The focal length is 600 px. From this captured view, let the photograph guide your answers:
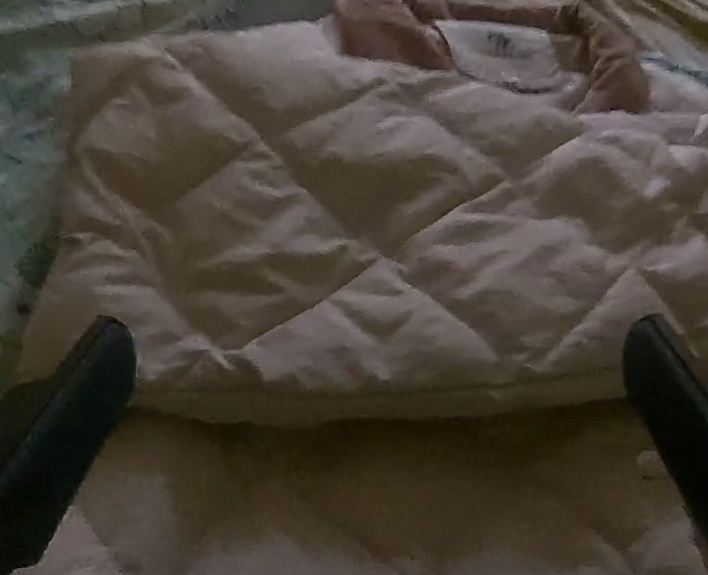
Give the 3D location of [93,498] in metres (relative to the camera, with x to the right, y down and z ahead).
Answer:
(-0.093, 0.080, 0.195)

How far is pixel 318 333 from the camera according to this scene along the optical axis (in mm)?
211

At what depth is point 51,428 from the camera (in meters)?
0.084

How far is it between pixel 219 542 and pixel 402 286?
11.5 cm

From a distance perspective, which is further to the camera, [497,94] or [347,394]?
[497,94]

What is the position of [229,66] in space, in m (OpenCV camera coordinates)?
(-0.059, -0.101, 0.262)

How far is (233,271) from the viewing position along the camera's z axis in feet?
0.730

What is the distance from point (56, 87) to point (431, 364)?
0.295 metres

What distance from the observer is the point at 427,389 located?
206 millimetres

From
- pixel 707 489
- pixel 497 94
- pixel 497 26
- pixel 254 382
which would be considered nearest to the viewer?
pixel 707 489

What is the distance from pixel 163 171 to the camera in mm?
238

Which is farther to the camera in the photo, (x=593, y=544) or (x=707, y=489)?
(x=593, y=544)

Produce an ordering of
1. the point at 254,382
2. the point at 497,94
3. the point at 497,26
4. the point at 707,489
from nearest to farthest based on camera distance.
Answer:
the point at 707,489 < the point at 254,382 < the point at 497,94 < the point at 497,26

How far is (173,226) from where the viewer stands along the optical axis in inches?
9.07

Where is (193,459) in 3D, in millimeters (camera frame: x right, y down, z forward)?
(-58, 65, 212)

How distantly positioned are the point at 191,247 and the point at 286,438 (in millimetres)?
81

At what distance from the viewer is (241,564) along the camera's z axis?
0.192 meters

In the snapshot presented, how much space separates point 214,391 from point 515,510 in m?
0.121

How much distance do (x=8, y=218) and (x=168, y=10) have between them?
0.629ft

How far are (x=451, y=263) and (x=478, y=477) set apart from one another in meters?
0.086

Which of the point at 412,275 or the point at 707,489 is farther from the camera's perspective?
the point at 412,275

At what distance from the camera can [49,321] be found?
0.707 feet

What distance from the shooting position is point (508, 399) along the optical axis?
0.211 m
